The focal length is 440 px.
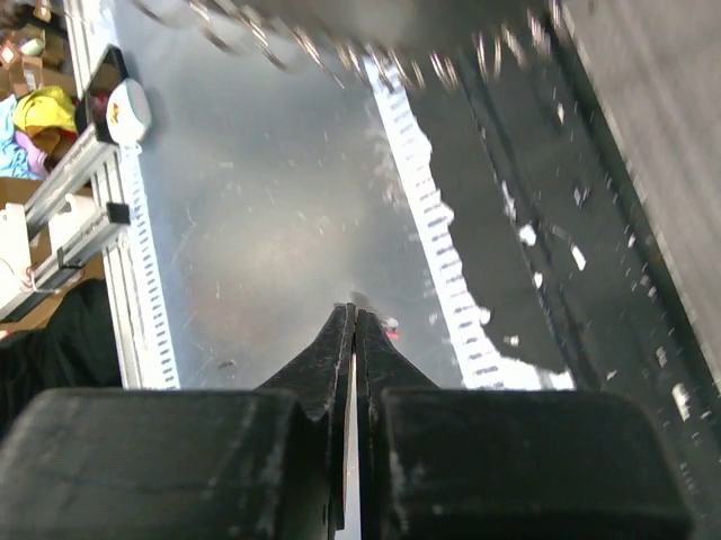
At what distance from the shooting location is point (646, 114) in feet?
0.818

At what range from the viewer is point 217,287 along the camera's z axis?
0.459 m

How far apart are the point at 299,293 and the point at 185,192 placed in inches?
8.08

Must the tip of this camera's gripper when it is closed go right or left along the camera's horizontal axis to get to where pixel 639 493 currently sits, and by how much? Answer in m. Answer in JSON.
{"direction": "right", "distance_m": 0.022}

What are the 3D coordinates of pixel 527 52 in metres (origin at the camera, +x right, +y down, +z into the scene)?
(0.109, -0.143, 0.287)

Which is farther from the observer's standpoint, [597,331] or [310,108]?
[310,108]

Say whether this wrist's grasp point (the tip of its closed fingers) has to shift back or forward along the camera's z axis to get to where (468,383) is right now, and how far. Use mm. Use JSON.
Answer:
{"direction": "forward", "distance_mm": 156}

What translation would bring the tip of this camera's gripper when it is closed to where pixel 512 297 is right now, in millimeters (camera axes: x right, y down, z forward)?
(101, 0, 140)

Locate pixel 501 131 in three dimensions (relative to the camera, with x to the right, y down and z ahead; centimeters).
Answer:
(9.4, -9.3, 29.5)

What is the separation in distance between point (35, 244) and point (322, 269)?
1.906 feet

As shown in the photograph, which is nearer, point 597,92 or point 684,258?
point 684,258

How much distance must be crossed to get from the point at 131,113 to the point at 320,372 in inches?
21.21

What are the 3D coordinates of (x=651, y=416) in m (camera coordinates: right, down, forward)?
(0.162, 0.083, 0.244)

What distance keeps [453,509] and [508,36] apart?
1.077ft

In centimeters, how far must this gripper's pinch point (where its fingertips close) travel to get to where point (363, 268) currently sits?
20.8

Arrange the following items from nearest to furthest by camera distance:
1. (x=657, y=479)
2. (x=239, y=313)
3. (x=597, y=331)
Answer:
(x=657, y=479) < (x=597, y=331) < (x=239, y=313)

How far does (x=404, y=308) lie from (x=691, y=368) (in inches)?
6.97

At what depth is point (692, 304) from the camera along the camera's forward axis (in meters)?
0.236

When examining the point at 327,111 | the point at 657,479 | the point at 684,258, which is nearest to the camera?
the point at 657,479

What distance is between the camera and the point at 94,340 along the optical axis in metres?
0.709

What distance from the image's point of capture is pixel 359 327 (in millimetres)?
124

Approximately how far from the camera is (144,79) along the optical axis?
0.550 metres

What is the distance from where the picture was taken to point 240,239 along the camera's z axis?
0.440 m

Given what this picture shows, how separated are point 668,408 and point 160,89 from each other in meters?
0.583

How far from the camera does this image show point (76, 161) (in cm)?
60.2

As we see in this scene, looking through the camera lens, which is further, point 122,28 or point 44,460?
point 122,28

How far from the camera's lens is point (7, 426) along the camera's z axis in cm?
68.2
